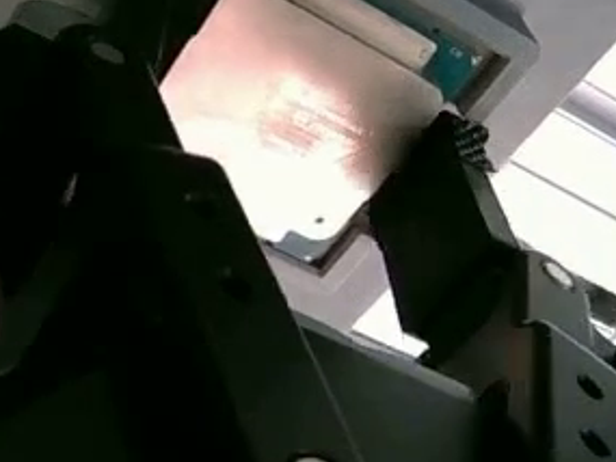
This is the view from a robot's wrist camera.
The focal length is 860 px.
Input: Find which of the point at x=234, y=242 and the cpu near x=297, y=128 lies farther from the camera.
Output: the cpu near x=297, y=128
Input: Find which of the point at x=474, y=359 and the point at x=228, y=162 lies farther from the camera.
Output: the point at x=228, y=162
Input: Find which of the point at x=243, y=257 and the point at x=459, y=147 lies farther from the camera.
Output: the point at x=459, y=147
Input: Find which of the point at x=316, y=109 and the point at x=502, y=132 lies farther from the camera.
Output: the point at x=502, y=132
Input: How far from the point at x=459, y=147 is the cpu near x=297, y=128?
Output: 2.7 centimetres
